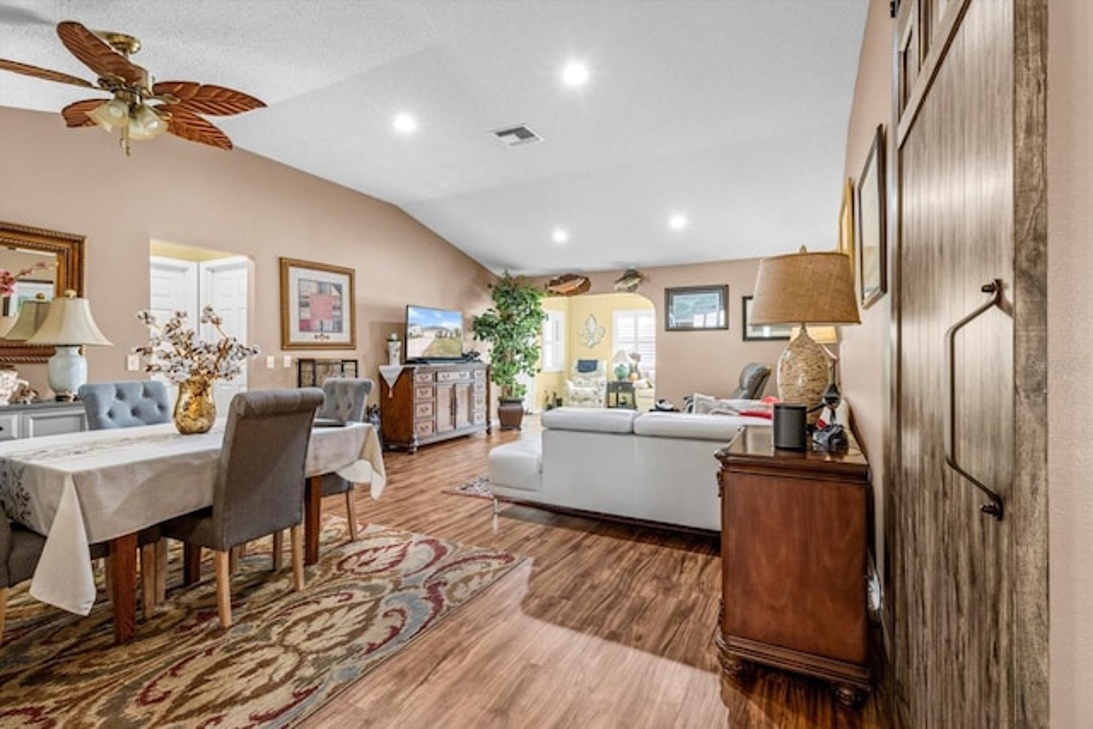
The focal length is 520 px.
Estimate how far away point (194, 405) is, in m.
2.580
